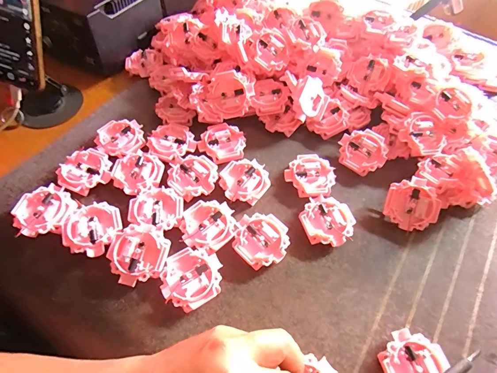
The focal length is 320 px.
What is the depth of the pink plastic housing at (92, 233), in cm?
30.9
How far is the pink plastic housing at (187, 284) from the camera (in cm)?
29.0
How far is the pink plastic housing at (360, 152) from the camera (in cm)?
37.4
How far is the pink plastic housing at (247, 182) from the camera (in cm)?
34.9
